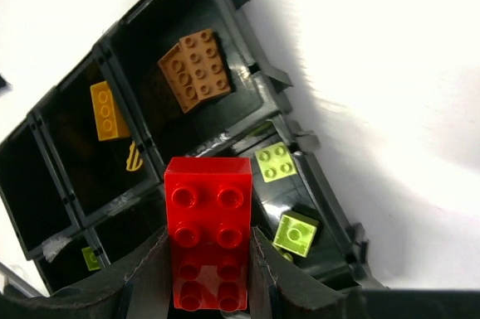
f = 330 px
### open gripper how much for the red lego? Give it in millimetres. A rough figure will do. Just the number.
32

### Which sits further from the lens, the orange brick at pixel column 111, row 126 or the red lego?
orange brick

### Check the length of the red lego. Give it in millimetres. A rough figure will do. Just the number.
67

